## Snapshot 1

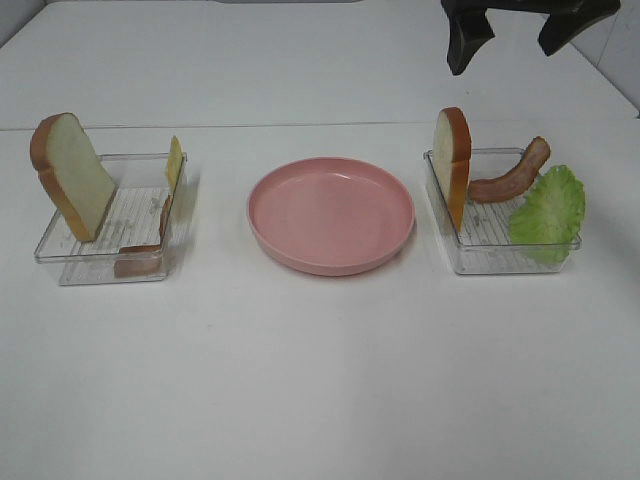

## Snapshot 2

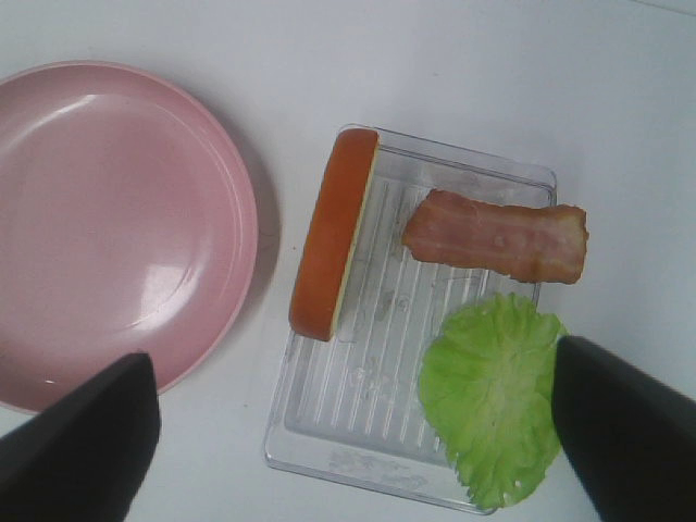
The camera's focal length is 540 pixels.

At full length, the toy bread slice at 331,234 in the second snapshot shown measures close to 3.7in.
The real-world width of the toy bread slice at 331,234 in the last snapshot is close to 0.7in.
